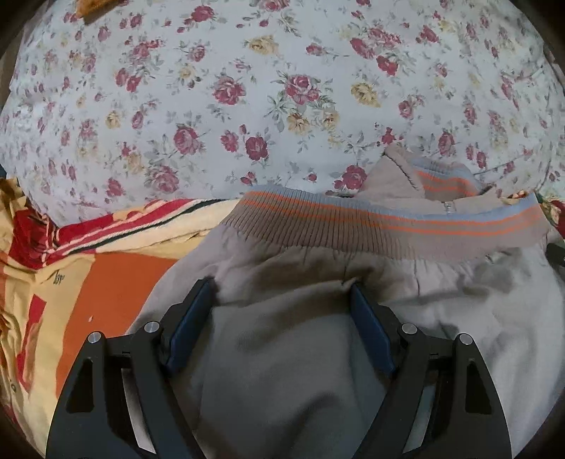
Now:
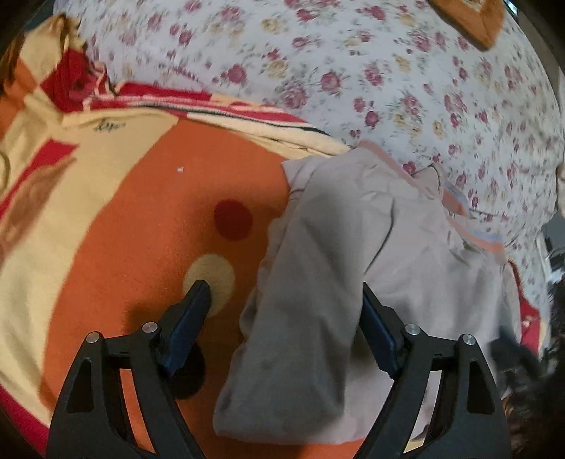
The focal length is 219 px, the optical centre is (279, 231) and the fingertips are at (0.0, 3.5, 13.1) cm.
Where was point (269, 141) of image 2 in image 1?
[160, 245]
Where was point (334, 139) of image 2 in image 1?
[228, 202]
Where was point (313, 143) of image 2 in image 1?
[203, 222]
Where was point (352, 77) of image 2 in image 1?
[203, 115]
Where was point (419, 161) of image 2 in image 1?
[362, 158]
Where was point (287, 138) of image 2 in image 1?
[174, 233]
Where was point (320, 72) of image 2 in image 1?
[169, 137]
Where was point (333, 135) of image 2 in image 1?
[227, 196]
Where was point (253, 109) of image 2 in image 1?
[142, 214]
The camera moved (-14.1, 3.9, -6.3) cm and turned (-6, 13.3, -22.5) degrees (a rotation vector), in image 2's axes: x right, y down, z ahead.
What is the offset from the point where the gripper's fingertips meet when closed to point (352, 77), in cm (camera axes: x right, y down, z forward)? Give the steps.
In image 1: (203, 115)
Lens distortion: too large to triangulate
Estimated depth ≈ 20.3 cm
Right of the camera ≈ 8.7 cm
Down from the camera ≈ -18.5 cm
From the fingertips = (right, down, depth) - fingertips = (8.7, -18.5, 20.3) - (0.0, 3.5, 13.1) = (8.7, -22.0, 7.2) cm
Is that point where the fingertips would close? no
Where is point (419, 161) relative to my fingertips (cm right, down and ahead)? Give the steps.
In image 1: (362, 158)
Lens distortion: too large to triangulate
Estimated depth ≈ 24.8 cm
Right of the camera ≈ 19.4 cm
Down from the camera ≈ -9.8 cm
From the fingertips = (right, down, depth) - fingertips = (19.4, -9.8, 24.8) - (0.0, 3.5, 13.1) = (19.4, -13.3, 11.7) cm
Is that point where the fingertips would close? no
